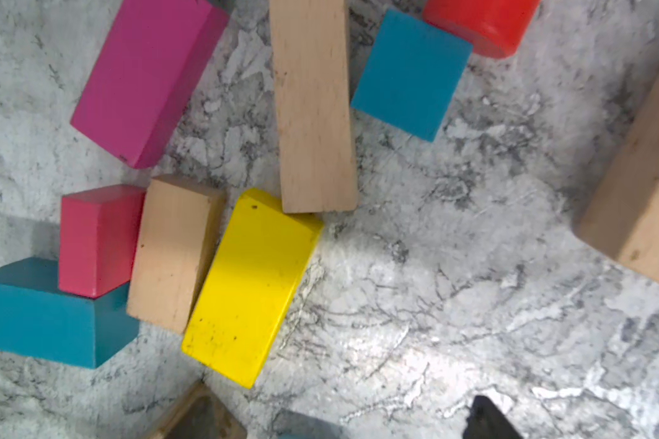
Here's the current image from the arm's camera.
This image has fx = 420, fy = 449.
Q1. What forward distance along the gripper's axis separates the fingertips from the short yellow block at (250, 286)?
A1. About 4.9 centimetres.

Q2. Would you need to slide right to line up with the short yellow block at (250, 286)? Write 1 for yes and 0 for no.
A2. 0

